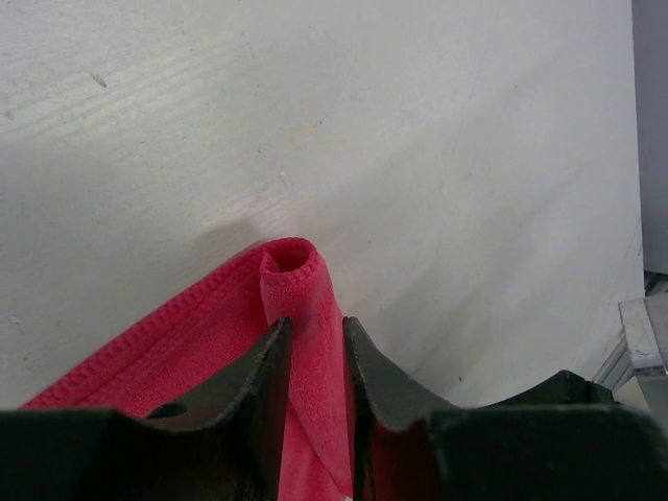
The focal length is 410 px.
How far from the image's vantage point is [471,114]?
0.845ft

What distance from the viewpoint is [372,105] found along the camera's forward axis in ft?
0.699

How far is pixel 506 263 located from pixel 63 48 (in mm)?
290

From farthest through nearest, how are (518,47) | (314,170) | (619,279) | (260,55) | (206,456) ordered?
(619,279), (518,47), (314,170), (260,55), (206,456)

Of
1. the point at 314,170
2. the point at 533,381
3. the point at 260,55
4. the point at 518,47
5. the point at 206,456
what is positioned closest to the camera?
the point at 206,456

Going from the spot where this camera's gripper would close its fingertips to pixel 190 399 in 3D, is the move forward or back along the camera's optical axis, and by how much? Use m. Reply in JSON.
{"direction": "back", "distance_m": 0.071}

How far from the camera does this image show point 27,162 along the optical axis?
136 millimetres

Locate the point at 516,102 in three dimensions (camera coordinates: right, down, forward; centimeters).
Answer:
(12.2, -10.5, 28.2)

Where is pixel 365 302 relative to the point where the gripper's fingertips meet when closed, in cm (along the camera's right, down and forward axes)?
(2.2, 0.3, 8.6)

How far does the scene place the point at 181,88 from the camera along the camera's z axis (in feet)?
0.524

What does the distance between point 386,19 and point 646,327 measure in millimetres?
183

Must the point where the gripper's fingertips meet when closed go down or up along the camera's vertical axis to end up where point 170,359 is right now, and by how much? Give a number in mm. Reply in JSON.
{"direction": "down", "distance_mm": 20}

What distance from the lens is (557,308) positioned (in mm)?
367

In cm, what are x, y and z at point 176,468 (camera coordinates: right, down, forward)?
(-2.0, 2.6, 4.9)

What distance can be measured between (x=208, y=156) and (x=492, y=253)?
0.695ft

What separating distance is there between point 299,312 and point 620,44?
0.376 metres

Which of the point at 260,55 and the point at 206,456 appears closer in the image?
the point at 206,456

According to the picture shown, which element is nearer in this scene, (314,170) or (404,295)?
(314,170)

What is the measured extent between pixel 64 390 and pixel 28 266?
0.049m

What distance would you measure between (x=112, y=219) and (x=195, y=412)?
0.373 ft

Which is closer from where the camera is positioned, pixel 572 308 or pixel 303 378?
pixel 303 378

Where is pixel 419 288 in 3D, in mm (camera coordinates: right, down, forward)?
(49, 22, 257)

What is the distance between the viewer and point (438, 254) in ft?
0.861

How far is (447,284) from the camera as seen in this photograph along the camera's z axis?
27.2 cm

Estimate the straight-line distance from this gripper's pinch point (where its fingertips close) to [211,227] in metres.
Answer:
0.066

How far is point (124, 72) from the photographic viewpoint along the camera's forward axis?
0.485 ft

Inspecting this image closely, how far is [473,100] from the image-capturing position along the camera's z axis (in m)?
0.257
